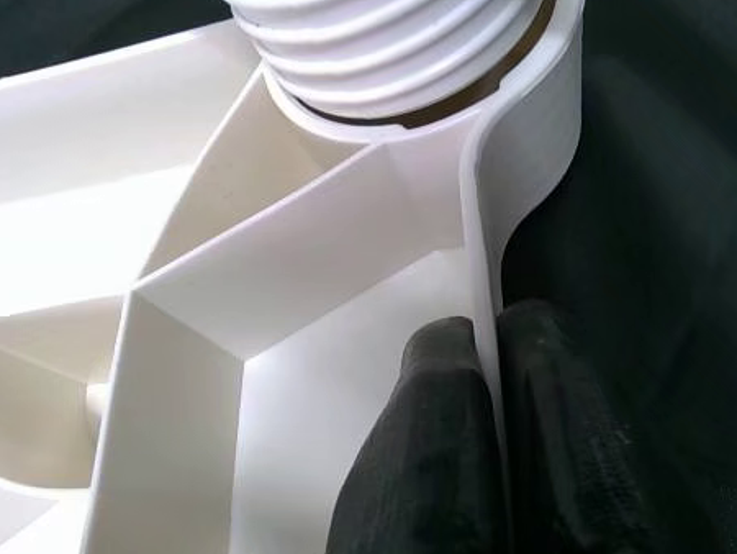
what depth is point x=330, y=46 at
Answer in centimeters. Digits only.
10.6

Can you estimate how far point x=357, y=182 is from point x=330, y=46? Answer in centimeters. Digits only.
2.5

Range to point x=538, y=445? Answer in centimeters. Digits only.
6.4

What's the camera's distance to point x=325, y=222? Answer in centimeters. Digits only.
12.6

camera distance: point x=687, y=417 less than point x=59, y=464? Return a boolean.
True

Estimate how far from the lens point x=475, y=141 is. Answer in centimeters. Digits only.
10.6

